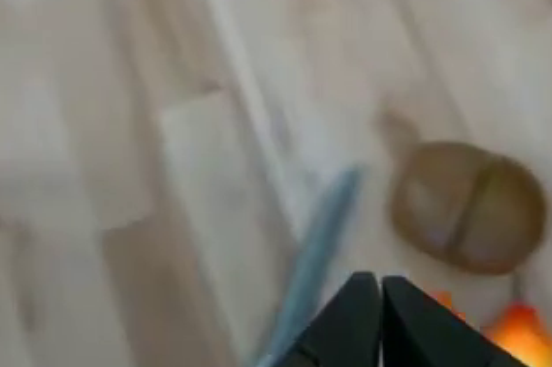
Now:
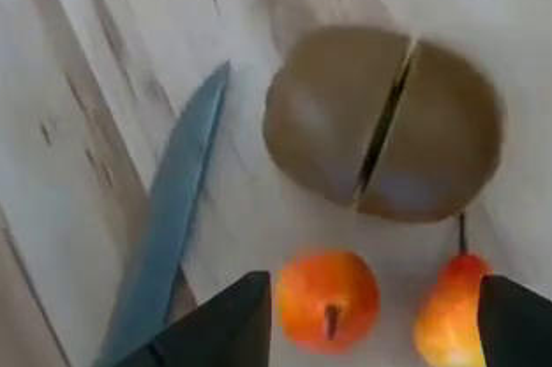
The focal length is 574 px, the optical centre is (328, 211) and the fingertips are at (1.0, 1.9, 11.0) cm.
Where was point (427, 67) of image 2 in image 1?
[502, 175]
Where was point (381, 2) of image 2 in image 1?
[466, 126]
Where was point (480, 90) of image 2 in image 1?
[534, 189]
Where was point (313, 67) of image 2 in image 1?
[424, 169]
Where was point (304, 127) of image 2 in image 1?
[416, 207]
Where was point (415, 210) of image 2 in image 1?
[484, 267]
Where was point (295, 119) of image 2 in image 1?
[410, 202]
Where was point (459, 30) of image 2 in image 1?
[519, 147]
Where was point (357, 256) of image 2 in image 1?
[449, 294]
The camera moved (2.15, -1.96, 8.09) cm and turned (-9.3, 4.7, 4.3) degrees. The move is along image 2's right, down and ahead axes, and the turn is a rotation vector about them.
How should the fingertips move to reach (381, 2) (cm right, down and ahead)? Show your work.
In image 1: (466, 126)
Lens distortion: small
With the camera's turn undone = (466, 126) rotated by (9.3, -4.7, -4.3) degrees = (411, 21)
Parallax in x = 411 - 381 = 30 px
Pixels from centre = 411 - 328 = 83 px
Depth = (focal length · move right - pixels from centre · move ahead) / parallax = (574 · 2.15 - 83 · 8.09) / 30 = (1234.1 - 671.47) / 30 = 562.63 / 30 = 18.8 cm
Right of the camera = (x - centre x) · depth / focal length = (381 - 328) · 18.8 / 574 = 1.7 cm
Down from the camera = (y - centre y) · depth / focal length = (2 - 211) · 18.8 / 574 = -6.8 cm
From the fingertips = (right, down, depth) - fingertips = (1.7, -6.8, 18.8) - (1.0, 1.9, 11.0) = (0.7, -8.7, 7.8) cm
Would the fingertips close on that exact spot? no
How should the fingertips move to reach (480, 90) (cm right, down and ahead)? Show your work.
In image 1: (534, 189)
Lens distortion: small
With the camera's turn undone = (534, 189) rotated by (9.3, -4.7, -4.3) degrees = (480, 82)
Parallax in y = 82 - 90 = -8 px, too small to triangulate
Estimated depth ≈ 14.8 cm
Right of the camera = (x - centre x) · depth / focal length = (480 - 328) · 14.8 / 574 = 3.9 cm
Down from the camera = (y - centre y) · depth / focal length = (90 - 211) · 14.8 / 574 = -3.1 cm
From the fingertips = (right, down, depth) - fingertips = (3.9, -3.1, 14.8) - (1.0, 1.9, 11.0) = (2.9, -5.0, 3.8) cm
Would the fingertips close on that exact spot? no
